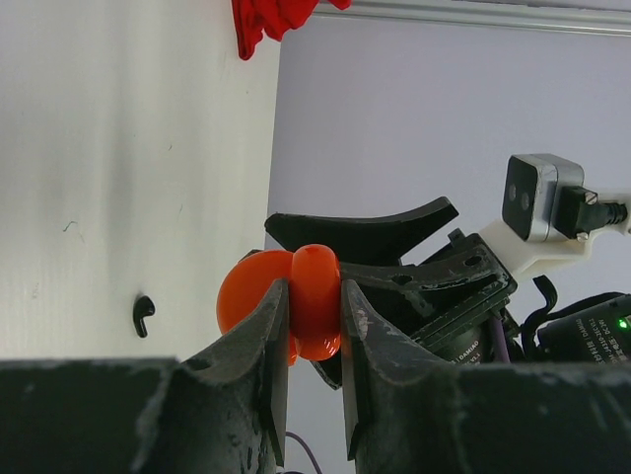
Please tell me the depth of point (476, 219) as seen from the camera. Tell me briefly.
73.3 centimeters, roughly.

I wonder if point (491, 153) is further away from the camera than point (22, 68).
yep

Roughly how far is point (405, 42) from point (8, 153) in the actual scene? Tell me briefly.
It's about 69.3 centimeters.

